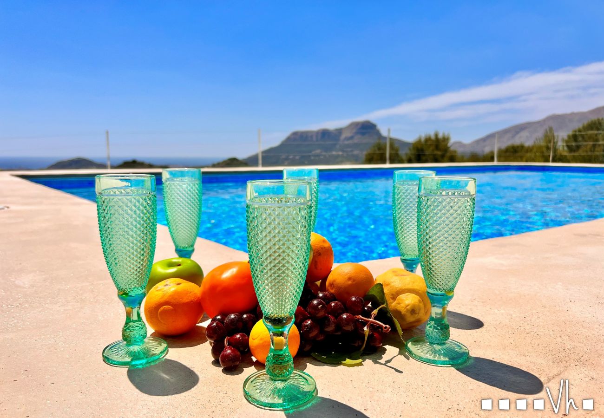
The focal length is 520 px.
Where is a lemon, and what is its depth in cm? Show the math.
Position in the image: (406, 297)
Endpoints: (390, 269), (421, 323)
Span in pixels = sqrt((421 - 390)^2 + (323 - 269)^2) = 62 px
Physical span: about 7.4 cm
Distance from the camera = focal length * physical span / span in pixels = 520 * 7.4 / 62 = 62.1 cm
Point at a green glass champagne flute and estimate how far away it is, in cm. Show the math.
Position in the image: (278, 285)
Endpoints: (278, 180), (279, 408)
Span in pixels = sqrt((279 - 278)^2 + (408 - 180)^2) = 228 px
Physical span: about 19.6 cm
Distance from the camera = focal length * physical span / span in pixels = 520 * 19.6 / 228 = 44.7 cm
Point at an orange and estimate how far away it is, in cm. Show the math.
Position in the image: (173, 307)
Endpoints: (148, 323), (199, 289)
Span in pixels = sqrt((199 - 148)^2 + (323 - 289)^2) = 61 px
Physical span: about 7.0 cm
Distance from the camera = focal length * physical span / span in pixels = 520 * 7.0 / 61 = 59.7 cm
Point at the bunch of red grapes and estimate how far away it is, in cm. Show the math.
Position in the image: (310, 323)
Endpoints: (207, 338), (386, 325)
Span in pixels = sqrt((386 - 207)^2 + (338 - 325)^2) = 179 px
Physical span: about 18.8 cm
Distance from the camera = focal length * physical span / span in pixels = 520 * 18.8 / 179 = 54.6 cm
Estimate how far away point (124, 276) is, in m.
0.52
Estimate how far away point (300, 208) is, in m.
0.44
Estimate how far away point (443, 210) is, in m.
0.51
